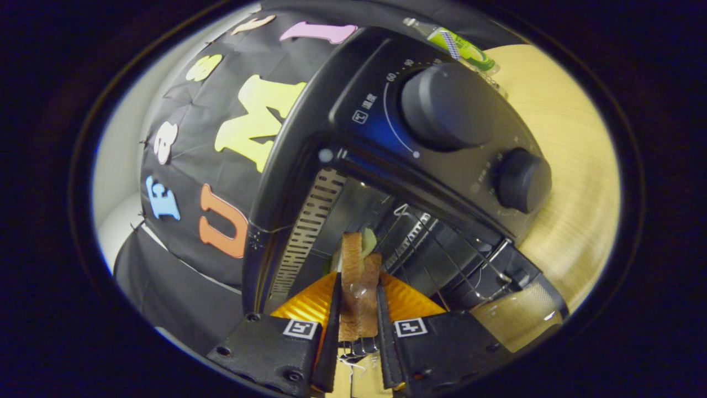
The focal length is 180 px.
For point (243, 232) and point (337, 127), whose distance to the camera is larger? Answer in a sentence. Answer: Point (243, 232) lies farther out.
Guess how far point (214, 264) is from the lens. I need it in cm. Tell me briefly. Answer: 58.8 cm or so.
Tell me the distance from the viewpoint to point (384, 122). I need it in cm. Answer in a sentence. Answer: I'd say 6.7 cm.
depth from camera for point (297, 83)
I need it in cm. Tell me briefly. Answer: Estimated at 41.8 cm.
distance from point (243, 179) to point (243, 232)? I need it in cm. Tell me briefly. Answer: About 23.2 cm, straight-line.
